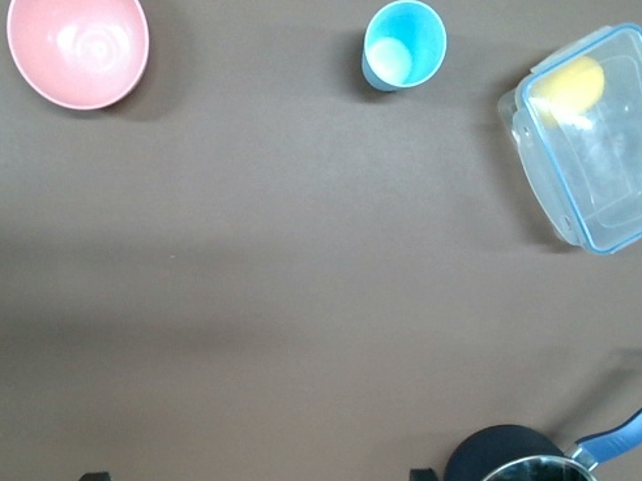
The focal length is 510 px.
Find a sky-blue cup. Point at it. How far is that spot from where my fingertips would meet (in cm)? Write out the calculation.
Where the fingertips would meet: pixel (263, 476), depth ≈ 16.4 cm
Sky-blue cup: pixel (405, 42), depth ≈ 52.8 cm
Forward = object depth − fingertip depth = 52.8 − 16.4 = 36.4 cm
Right of the fingertips ≈ 12.5 cm
Down from the fingertips ≈ -32.4 cm
Distance = √(forward² + right² + down²) = √(36.4² + 12.5² + (-32.4)²) = 50.3 cm
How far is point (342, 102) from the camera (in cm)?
55.0
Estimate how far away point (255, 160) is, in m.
0.561
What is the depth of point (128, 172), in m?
0.560
